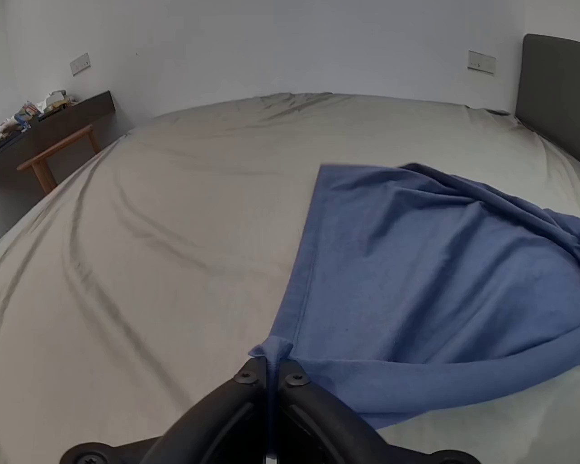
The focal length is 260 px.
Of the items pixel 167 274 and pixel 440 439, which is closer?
pixel 440 439

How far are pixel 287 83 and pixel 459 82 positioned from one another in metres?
0.870

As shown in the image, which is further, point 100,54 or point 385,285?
point 100,54

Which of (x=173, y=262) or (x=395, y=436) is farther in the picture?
(x=173, y=262)

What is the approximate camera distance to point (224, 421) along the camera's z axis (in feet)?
0.192

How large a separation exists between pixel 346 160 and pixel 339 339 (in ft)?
1.261

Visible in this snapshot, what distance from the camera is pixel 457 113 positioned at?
0.885 metres

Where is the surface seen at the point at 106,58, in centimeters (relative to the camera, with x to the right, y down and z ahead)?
(-101.7, -101.5, 99.9)

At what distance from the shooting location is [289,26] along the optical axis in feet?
3.070

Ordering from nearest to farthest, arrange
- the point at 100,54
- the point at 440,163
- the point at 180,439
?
the point at 180,439
the point at 440,163
the point at 100,54

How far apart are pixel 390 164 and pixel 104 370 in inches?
21.82

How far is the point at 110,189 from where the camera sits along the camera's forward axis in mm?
512

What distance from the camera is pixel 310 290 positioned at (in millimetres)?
243

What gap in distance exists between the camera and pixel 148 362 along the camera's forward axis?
0.645 feet

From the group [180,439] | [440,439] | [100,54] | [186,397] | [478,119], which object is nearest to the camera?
[180,439]

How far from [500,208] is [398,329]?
0.866 ft

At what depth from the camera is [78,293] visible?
26.6cm

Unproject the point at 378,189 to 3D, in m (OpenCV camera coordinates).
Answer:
(0.132, -0.065, 0.369)

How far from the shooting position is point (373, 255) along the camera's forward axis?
0.270 meters

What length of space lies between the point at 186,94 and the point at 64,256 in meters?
1.145

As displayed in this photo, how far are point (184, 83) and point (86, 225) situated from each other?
41.75 inches

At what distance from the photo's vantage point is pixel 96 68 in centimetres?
103.2

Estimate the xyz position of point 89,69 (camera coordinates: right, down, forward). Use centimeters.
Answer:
(-117.7, -100.8, 102.5)
